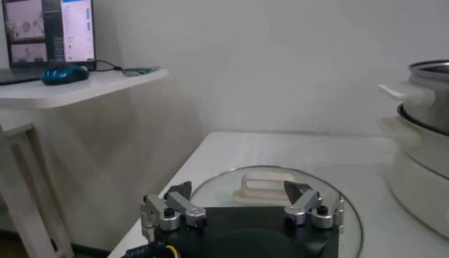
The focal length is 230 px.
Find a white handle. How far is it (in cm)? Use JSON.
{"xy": [404, 91], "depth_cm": 31.7}
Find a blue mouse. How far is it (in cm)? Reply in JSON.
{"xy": [64, 73], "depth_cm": 43.1}
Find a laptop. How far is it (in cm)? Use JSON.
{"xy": [49, 25], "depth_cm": 71.6}
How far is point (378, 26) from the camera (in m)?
0.562
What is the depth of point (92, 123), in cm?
89.1
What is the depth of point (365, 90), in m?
0.620
